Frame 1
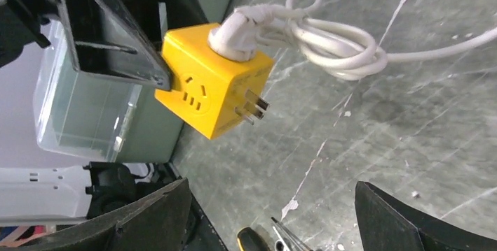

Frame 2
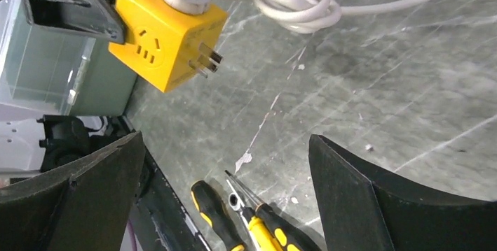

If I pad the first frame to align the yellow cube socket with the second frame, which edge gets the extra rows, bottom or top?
bottom
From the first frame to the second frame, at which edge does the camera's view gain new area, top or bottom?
bottom
